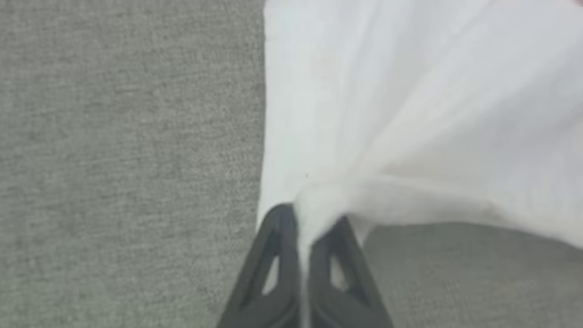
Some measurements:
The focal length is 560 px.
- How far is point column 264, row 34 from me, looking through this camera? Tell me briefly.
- Approximately 0.18 meters.
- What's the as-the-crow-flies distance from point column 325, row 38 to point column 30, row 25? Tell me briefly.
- Roughly 0.10 meters.
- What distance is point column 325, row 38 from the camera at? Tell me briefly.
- 0.15 meters, roughly.
